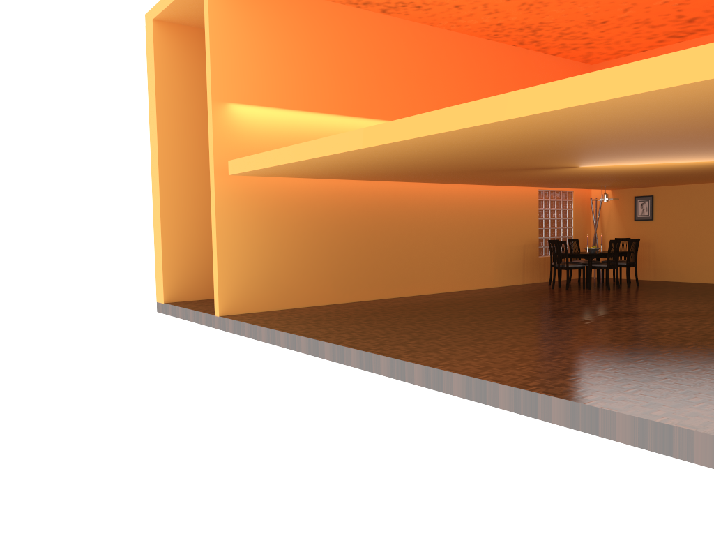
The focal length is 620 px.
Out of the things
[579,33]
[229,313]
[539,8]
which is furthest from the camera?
[579,33]

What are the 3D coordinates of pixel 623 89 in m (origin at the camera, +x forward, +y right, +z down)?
(3.29, 1.42, -0.95)

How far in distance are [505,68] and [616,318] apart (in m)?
5.57

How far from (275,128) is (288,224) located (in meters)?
1.27

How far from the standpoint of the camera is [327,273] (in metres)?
8.66

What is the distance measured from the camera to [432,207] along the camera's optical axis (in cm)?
980

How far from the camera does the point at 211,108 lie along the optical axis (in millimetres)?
7575

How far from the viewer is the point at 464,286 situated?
1029 centimetres

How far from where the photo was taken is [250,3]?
7821 mm

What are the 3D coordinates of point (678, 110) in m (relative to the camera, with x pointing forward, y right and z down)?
(3.74, 1.94, -0.95)

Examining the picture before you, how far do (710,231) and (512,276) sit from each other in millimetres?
3387

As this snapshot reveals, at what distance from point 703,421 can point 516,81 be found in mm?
8734

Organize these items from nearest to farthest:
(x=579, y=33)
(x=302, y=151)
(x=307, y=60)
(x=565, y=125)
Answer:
(x=565, y=125) → (x=302, y=151) → (x=307, y=60) → (x=579, y=33)

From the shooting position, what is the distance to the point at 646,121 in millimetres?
4119

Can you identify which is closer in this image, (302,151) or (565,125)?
(565,125)

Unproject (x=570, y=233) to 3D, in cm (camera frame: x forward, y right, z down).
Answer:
(1201, 415, -67)

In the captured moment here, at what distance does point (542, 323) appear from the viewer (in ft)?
21.7

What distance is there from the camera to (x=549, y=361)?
475cm

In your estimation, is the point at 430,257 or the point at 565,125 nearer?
the point at 565,125

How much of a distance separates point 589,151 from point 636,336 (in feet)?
5.78

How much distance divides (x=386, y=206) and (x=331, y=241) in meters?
1.12

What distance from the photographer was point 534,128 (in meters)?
4.31

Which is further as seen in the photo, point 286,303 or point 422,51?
point 422,51
